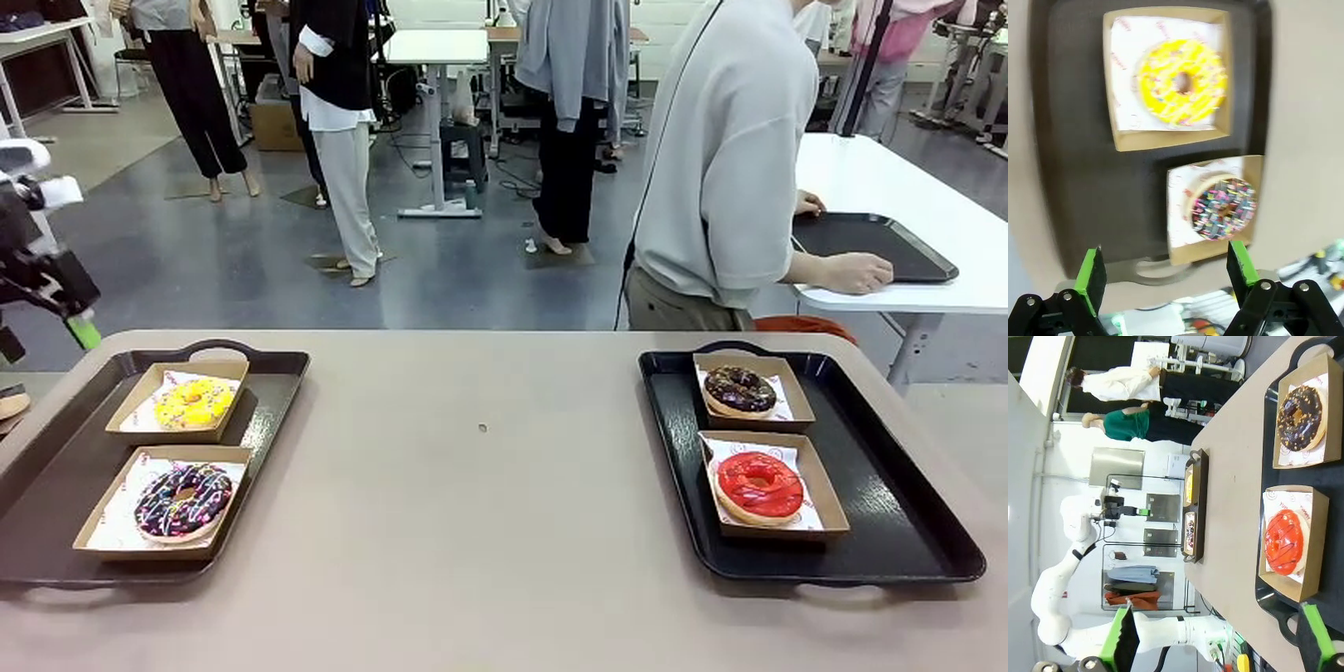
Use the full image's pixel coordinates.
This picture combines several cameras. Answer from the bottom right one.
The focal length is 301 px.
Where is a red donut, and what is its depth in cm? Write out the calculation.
Pixel: (1285, 541)
Opposite edges: (1284, 509), (1284, 575)
Span in pixels = 575 - 509 = 66 px
Real span ~ 8.9 cm
Depth = focal length * real span / span in pixels = 301 * 8.9 / 66 = 40.6 cm
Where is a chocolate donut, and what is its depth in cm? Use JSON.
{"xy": [1302, 415], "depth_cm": 36.4}
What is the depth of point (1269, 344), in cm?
224.7
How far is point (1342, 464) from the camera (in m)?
0.336
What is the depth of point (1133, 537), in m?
4.403
